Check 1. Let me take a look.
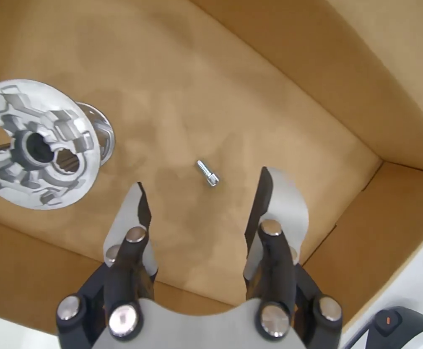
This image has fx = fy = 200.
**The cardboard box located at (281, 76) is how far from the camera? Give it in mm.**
139 mm

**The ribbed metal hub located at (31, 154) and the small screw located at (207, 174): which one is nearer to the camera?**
The ribbed metal hub

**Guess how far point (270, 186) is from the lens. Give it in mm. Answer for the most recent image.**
92 mm

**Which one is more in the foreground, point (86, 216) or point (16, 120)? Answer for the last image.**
Point (16, 120)

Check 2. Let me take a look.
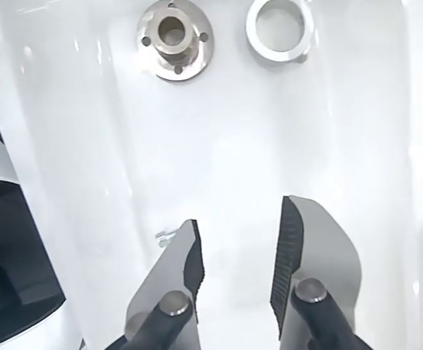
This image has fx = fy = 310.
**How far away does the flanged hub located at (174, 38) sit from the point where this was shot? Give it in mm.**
244 mm

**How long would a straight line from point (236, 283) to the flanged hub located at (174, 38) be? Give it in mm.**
206 mm

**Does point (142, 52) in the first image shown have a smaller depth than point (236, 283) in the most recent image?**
Yes

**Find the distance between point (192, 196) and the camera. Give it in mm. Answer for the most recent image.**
263 mm

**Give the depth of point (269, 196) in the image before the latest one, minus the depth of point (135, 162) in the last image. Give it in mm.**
-175 mm

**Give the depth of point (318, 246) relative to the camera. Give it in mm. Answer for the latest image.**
95 mm

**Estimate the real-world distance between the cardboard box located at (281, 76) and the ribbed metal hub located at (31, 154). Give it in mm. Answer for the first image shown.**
150 mm

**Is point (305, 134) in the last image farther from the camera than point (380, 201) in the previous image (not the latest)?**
Yes

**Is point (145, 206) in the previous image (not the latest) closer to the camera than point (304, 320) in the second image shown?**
No

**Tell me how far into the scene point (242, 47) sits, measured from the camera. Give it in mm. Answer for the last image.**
251 mm

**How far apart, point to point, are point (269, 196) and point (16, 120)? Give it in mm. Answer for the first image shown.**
110 mm

